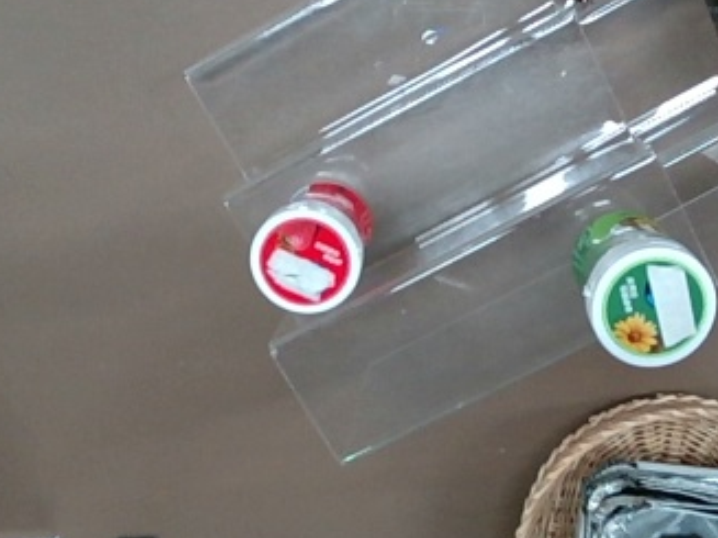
Q: Estimate the distance that separates the spot at 183,312 and the spot at 211,227. Answer in m. Just the number.
A: 0.065
Q: Between the spot at 211,227 and the spot at 607,244, what's closest to the camera?
A: spot at 607,244
Q: Along the viewing direction, how far away is the spot at 587,282? Answer in m. Just the number.
A: 0.385
Q: What's the distance between the spot at 189,451 and the spot at 651,413? Answer in m. Just the number.
A: 0.325
Q: I'm checking: the spot at 651,413 further than 1.3 metres from the camera? True or false?
A: false
Q: What is the distance between the camera and the spot at 343,88? Answer in m. Just the number.
A: 0.555
Q: What's the depth of the spot at 183,312 in this frame? Answer in m. Just the number.
A: 0.616
